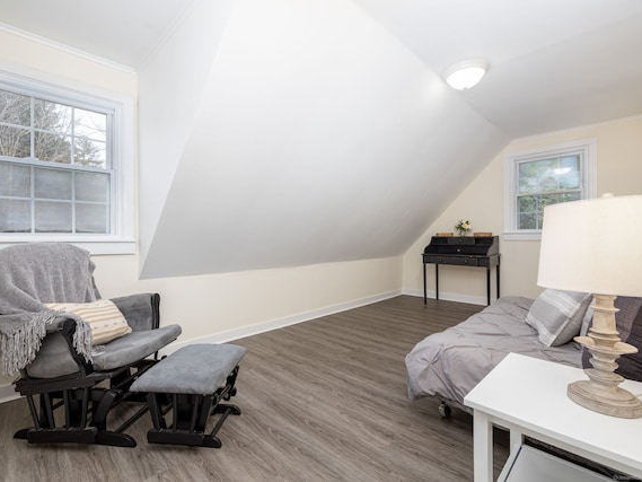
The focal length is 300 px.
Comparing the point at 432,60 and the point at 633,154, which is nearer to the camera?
the point at 432,60

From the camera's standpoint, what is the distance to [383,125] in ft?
9.31

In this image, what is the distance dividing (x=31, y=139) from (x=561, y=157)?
580 centimetres

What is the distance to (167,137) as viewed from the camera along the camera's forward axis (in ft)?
7.09

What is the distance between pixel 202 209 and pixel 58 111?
4.14ft

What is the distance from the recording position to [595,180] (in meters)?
4.01

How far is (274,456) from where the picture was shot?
59.0 inches

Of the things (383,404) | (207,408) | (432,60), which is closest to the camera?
(207,408)

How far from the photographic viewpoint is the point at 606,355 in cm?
89

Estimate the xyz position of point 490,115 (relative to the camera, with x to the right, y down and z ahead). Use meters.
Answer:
(1.96, -1.45, 3.59)

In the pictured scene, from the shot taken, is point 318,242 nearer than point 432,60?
No

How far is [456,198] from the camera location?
5058 mm

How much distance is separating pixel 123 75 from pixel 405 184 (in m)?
3.08

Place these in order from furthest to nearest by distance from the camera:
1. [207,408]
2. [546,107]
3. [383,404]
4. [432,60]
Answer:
[546,107] > [432,60] > [383,404] > [207,408]

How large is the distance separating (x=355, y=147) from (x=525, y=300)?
207cm

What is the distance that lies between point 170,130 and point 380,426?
236cm

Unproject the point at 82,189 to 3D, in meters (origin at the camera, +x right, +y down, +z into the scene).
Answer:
(-1.90, -0.41, 2.35)

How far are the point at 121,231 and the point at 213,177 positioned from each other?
95cm

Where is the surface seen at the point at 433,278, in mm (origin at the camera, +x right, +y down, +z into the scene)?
(1934, 647, 5306)

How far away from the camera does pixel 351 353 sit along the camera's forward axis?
2836mm

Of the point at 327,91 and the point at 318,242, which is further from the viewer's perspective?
the point at 318,242

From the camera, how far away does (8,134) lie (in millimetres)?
2025

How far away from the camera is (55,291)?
1.81 metres
